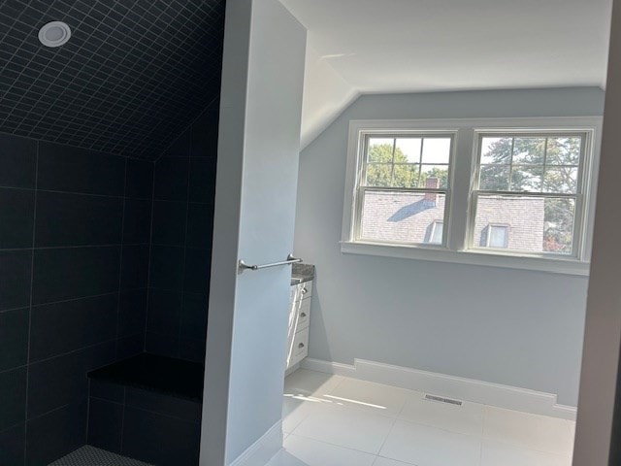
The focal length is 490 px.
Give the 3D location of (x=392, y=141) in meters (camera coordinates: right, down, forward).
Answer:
(0.63, -0.71, 3.77)

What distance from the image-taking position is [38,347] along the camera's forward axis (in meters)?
2.19

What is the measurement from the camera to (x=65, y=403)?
2.35 m

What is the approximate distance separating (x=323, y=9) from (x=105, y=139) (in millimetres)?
1225

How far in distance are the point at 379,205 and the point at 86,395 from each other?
2372 mm

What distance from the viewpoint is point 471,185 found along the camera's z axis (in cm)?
351

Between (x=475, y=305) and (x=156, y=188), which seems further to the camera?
(x=475, y=305)

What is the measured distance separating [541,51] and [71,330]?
2.86 meters

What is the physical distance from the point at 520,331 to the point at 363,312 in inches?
44.2

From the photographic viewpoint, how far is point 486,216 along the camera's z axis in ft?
11.5

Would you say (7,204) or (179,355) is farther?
(179,355)

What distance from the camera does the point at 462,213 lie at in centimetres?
352

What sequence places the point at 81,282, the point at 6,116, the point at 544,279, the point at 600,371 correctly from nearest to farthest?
the point at 600,371 → the point at 6,116 → the point at 81,282 → the point at 544,279

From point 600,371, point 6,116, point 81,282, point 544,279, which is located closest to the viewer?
point 600,371

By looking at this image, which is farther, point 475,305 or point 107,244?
point 475,305

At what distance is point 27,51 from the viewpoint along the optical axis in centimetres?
172

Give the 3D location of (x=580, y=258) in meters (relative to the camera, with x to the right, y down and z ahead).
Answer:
(1.80, 0.17, 3.25)

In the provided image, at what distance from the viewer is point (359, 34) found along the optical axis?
8.38 feet

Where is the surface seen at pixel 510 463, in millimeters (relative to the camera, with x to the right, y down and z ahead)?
(1082, 1244, 2635)

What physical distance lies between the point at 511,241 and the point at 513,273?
0.23m

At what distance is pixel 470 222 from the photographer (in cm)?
354

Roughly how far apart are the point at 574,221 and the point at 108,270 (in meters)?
2.96

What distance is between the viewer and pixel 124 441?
7.85 feet
